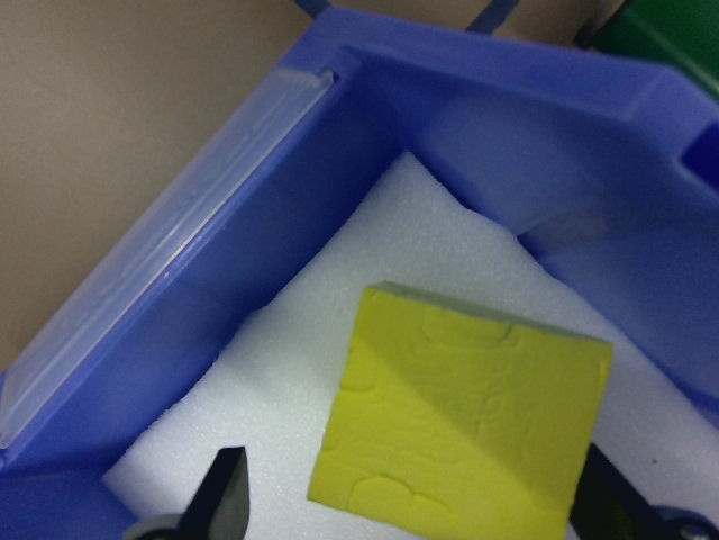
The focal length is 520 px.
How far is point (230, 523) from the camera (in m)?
0.123
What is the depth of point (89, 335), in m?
0.163
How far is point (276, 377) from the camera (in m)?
0.195
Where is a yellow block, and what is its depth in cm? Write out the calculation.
Pixel: (461, 426)
Opposite edges: (339, 391), (584, 458)
Size in the image = sqrt((584 - 339)^2 + (458 - 391)^2) = 254 px
Real size ≈ 6.2 cm
Depth = focal length * real size / size in the image = 520 * 6.2 / 254 = 12.7 cm
